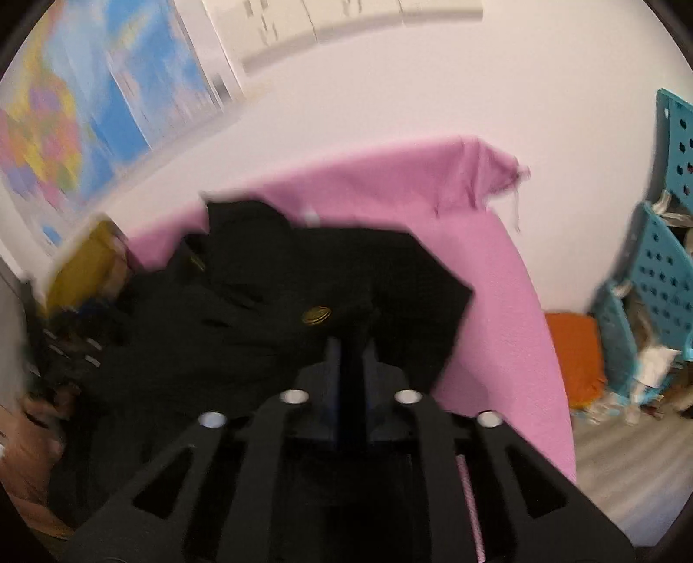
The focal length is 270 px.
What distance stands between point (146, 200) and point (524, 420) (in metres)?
0.514

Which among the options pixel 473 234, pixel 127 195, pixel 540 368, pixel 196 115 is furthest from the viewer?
pixel 127 195

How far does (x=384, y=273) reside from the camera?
0.538 ft

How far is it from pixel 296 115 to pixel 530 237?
34.8 cm

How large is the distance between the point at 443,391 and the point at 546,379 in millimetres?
60

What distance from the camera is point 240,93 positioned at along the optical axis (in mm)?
222

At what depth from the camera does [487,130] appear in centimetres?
22.8

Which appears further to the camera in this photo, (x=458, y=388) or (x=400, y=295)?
(x=400, y=295)

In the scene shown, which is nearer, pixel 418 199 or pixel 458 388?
pixel 458 388

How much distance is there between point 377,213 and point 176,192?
289 millimetres

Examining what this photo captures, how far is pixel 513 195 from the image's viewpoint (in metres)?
0.277

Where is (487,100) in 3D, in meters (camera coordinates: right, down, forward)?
(0.145, -0.188, 0.204)

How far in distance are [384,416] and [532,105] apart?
318 millimetres

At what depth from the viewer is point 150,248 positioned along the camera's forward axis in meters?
0.386

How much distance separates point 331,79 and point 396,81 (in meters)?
0.066

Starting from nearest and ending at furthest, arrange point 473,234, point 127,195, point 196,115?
point 473,234, point 196,115, point 127,195

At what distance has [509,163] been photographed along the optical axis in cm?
23.4

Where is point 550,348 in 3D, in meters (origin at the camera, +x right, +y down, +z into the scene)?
(0.117, 0.038, 0.119)

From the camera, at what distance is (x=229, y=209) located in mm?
256

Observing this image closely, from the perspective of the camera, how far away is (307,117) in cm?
25.2

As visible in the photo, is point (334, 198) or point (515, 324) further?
point (334, 198)

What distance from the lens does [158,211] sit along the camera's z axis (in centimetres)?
34.9

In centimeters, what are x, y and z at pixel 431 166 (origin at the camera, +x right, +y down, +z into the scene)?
(8.9, -12.2, 25.6)
